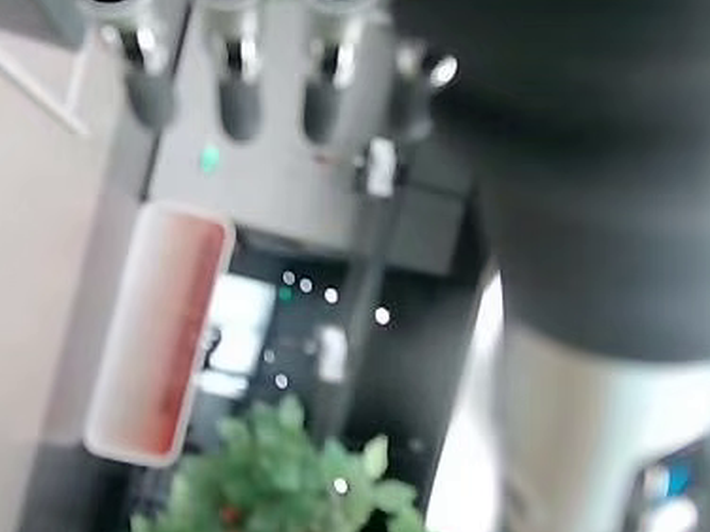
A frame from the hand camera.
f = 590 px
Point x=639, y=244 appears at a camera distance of 8.5 centimeters.
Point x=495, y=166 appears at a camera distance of 8.7 centimeters.
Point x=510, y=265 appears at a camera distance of 9.8 centimeters.
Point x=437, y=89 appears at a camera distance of 9.0 centimeters.
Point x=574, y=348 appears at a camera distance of 10.0 centimeters.
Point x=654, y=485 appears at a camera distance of 11.7 centimeters.
